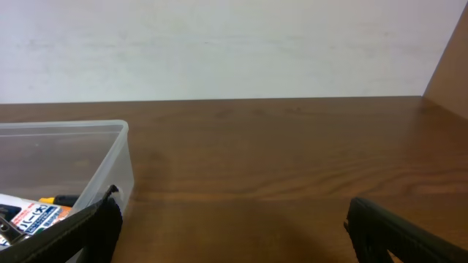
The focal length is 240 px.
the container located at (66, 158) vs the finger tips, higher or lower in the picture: higher
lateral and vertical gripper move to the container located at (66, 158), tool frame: left 233 millimetres, down 100 millimetres
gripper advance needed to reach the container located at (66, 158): 209 millimetres
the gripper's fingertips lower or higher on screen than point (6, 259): higher
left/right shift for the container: left 233 millimetres
